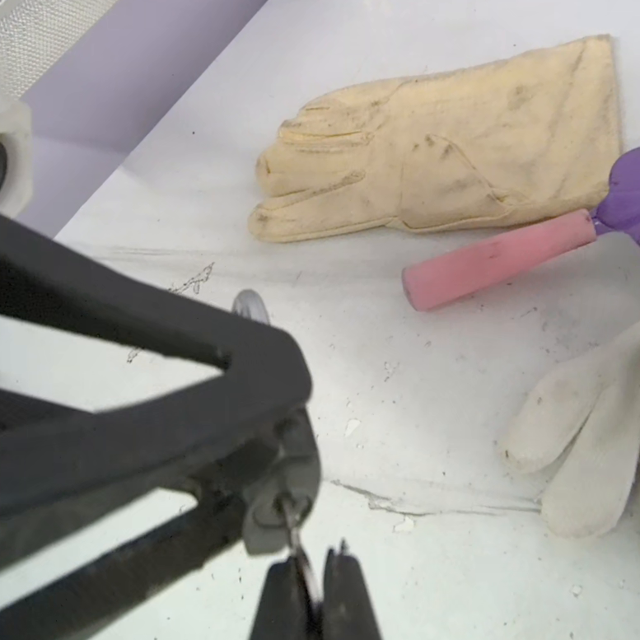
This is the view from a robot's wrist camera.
1. Which direction should the yellow leather glove be pushed, away from the camera or toward the camera, so it ends up the same distance from the lens as the key seen at x=289, y=517?
Toward the camera.
2. If a tracker's offset is estimated x minus true x (rightward positive), and it put the estimate on the key seen at x=289, y=517 when the truth was the yellow leather glove, is the offset negative or positive?
Negative.
3. Using only one horizontal arrow key, which one, right or left, walks a crosshair from the yellow leather glove onto the key seen at x=289, y=517?
Left.
4. Using the usual image convention with the origin at the top-left corner, which has a smaller row index: the yellow leather glove or the key seen at x=289, y=517?
The yellow leather glove.
5. If a ripple spread out evenly in all directions from the camera, which object would it pass second, the yellow leather glove or the key seen at x=289, y=517?
The yellow leather glove.
